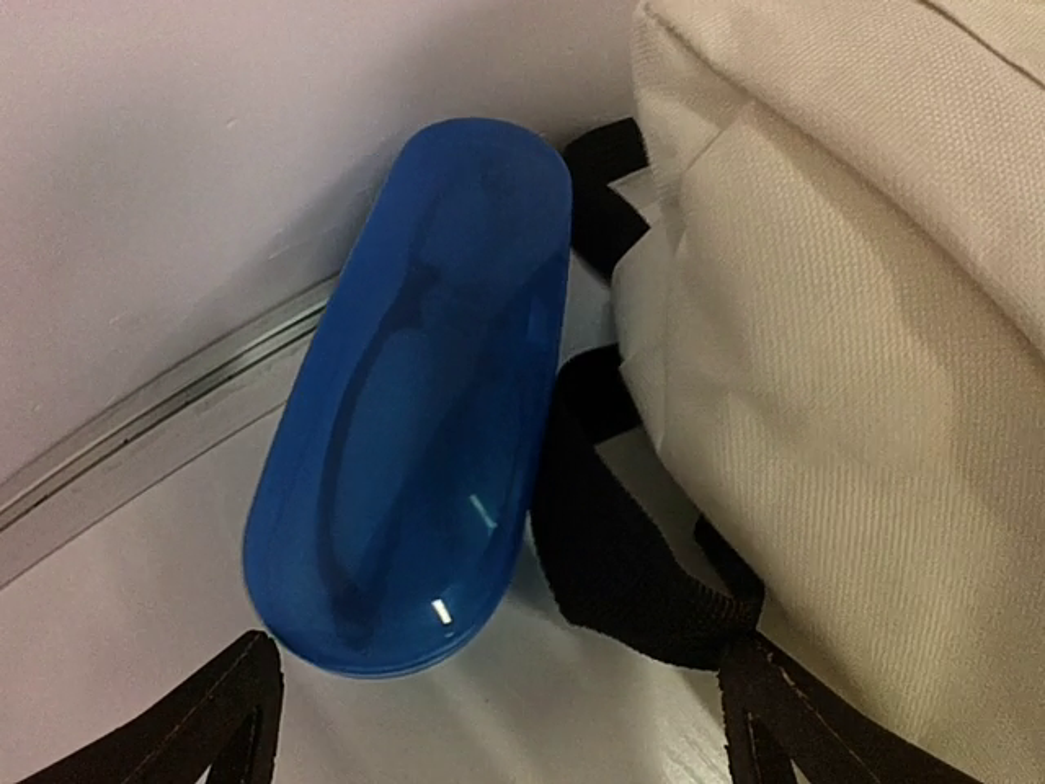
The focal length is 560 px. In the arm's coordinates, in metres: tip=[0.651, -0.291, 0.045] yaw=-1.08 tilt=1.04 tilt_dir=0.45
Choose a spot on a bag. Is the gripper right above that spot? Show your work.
Bag: at (833, 319)
Going straight down, the gripper lands at: (503, 674)
Offset right in the image ~ 0.044 m
Offset up in the image ~ 0.037 m
Image right, in the arm's axes = (cos(yaw), sin(yaw)) = (cos(-1.08), sin(-1.08)) = (0.471, -0.882)
Image up, in the arm's axes = (-sin(yaw), cos(yaw)) = (0.882, 0.471)
Move = offset right * image right + offset up * image up = 0.044 * (0.471, -0.882) + 0.037 * (0.882, 0.471) = (0.053, -0.021) m
New position = tip + move = (0.651, -0.291) + (0.053, -0.021) = (0.704, -0.312) m
Distance to move = sqrt(0.053**2 + (-0.021)**2) = 0.057 m
Lined up (within 0.02 m)? 0.057 >= 0.02, so no
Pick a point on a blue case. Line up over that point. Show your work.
Blue case: at (386, 523)
Going straight down, the gripper lands at: (503, 674)
Offset right in the image ~ -0.023 m
Offset up in the image ~ 0.023 m
Image right, in the arm's axes = (cos(yaw), sin(yaw)) = (cos(-1.08), sin(-1.08)) = (0.471, -0.882)
Image up, in the arm's axes = (-sin(yaw), cos(yaw)) = (0.882, 0.471)
Move = offset right * image right + offset up * image up = -0.023 * (0.471, -0.882) + 0.023 * (0.882, 0.471) = (0.009, 0.031) m
New position = tip + move = (0.651, -0.291) + (0.009, 0.031) = (0.660, -0.260) m
Distance to move = sqrt(0.009**2 + 0.031**2) = 0.032 m
Lined up before the move (within 0.02 m)? 0.032 >= 0.02, so no
